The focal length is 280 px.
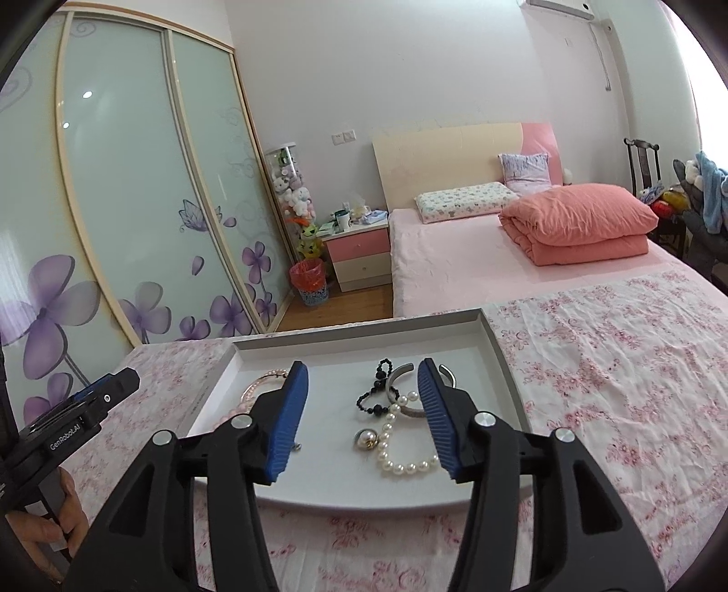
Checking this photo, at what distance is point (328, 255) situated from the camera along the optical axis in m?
2.10

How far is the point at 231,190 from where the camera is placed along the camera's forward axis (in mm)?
1576

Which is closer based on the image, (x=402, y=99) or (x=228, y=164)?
(x=228, y=164)

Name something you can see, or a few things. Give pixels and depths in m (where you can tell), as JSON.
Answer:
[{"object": "pearl-topped ring", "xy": [367, 438]}, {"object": "white pearl strand", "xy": [399, 468]}, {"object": "black bead string", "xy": [381, 395]}, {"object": "pink bed", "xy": [477, 277], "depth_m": 1.010}]

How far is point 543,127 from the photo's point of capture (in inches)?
62.34

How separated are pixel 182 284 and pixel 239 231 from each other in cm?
61.7

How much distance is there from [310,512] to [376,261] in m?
1.85

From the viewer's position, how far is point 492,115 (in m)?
1.66

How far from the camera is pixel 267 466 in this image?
6.2 centimetres

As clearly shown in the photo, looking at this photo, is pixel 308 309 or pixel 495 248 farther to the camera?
pixel 308 309

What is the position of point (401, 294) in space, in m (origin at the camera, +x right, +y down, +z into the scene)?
(0.140, -0.004, 1.049)

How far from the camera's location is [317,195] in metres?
2.11

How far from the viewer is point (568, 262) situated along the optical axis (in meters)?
0.89

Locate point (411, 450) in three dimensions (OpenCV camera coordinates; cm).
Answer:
(3.9, 12.8, 20.6)

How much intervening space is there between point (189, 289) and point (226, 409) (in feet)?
3.71

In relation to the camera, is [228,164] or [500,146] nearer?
[228,164]

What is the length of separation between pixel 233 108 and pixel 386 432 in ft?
7.45

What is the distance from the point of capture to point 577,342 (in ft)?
0.79
